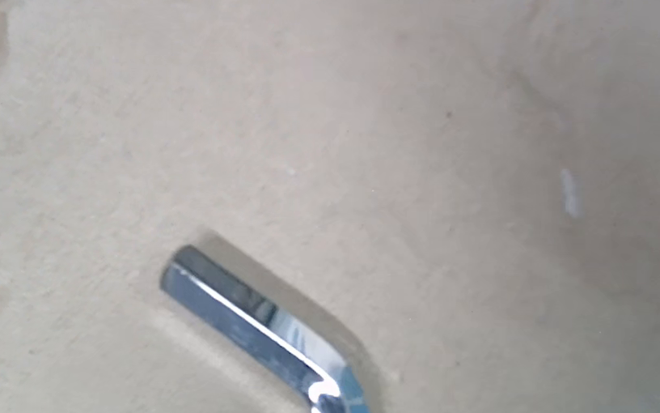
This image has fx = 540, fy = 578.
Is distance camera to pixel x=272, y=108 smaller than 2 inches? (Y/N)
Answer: N
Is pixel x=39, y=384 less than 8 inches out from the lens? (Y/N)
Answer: Y
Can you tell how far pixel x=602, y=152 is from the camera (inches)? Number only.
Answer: 4.7
